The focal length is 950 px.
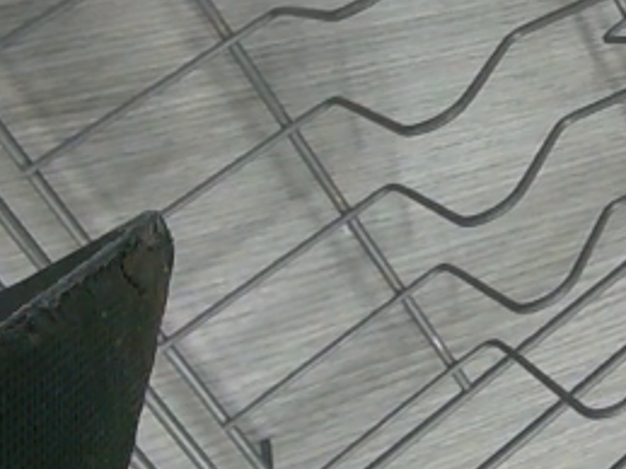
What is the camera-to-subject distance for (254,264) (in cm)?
30.0

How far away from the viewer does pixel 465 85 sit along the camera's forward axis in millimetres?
301

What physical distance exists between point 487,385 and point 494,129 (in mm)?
88

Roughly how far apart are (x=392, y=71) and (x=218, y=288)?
85 millimetres

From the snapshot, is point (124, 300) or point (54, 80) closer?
point (124, 300)

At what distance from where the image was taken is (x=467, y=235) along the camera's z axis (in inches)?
12.32

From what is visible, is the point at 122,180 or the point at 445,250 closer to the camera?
the point at 122,180

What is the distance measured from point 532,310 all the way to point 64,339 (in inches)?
8.98

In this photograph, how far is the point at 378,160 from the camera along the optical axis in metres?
0.301

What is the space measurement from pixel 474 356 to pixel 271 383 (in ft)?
0.222

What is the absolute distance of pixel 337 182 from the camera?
0.300 meters

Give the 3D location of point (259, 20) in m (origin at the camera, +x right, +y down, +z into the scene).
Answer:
(-0.014, -0.058, 0.259)

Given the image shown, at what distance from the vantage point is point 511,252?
0.318m

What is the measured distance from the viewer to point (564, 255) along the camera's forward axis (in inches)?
12.70

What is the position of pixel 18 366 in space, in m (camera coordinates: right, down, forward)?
(-0.030, 0.013, 0.107)

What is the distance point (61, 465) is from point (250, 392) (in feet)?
0.627

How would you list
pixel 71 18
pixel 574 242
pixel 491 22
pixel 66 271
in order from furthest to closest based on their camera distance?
1. pixel 574 242
2. pixel 491 22
3. pixel 71 18
4. pixel 66 271

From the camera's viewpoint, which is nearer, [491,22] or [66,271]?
[66,271]

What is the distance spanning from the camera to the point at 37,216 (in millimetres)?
284

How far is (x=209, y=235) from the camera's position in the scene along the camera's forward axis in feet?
0.968

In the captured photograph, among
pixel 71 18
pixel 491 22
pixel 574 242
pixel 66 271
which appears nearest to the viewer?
pixel 66 271

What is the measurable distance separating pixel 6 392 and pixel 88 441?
24 millimetres

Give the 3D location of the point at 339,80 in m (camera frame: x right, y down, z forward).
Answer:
(0.008, -0.047, 0.292)
